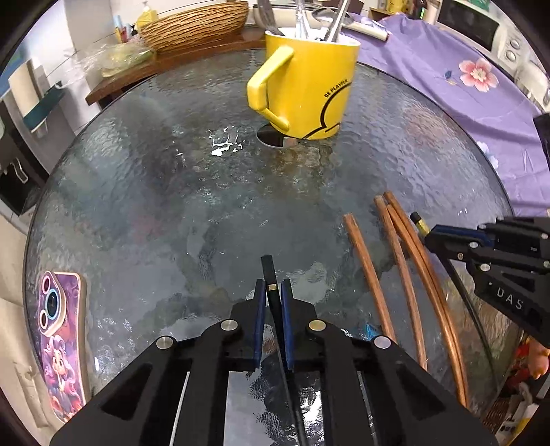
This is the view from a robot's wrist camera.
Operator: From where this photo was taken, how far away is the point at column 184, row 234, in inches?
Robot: 5.8 in
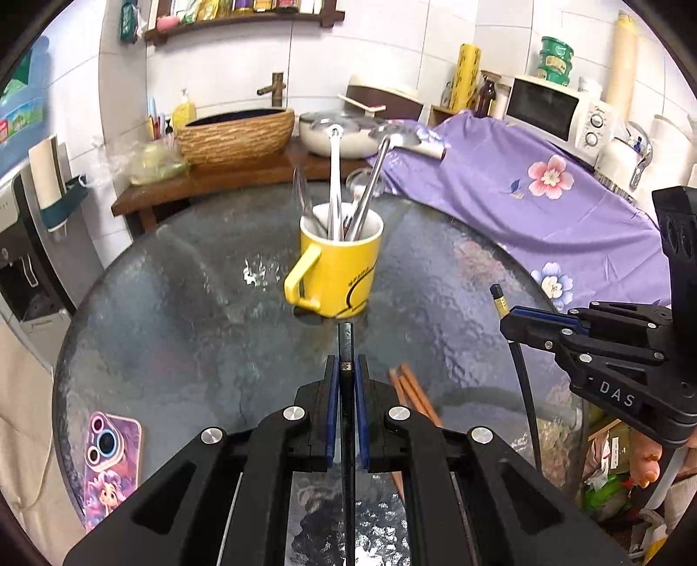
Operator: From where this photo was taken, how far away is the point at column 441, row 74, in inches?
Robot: 36.2 in
